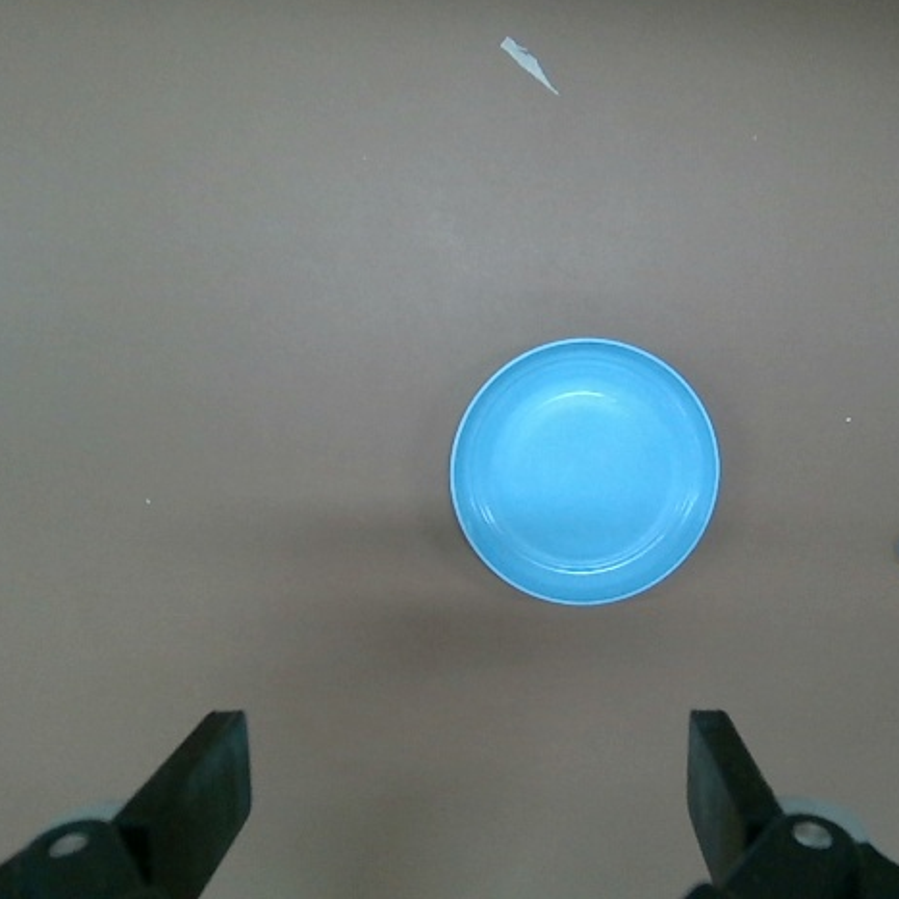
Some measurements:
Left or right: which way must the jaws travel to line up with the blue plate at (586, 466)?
right
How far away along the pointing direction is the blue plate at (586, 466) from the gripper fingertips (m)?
0.401 m
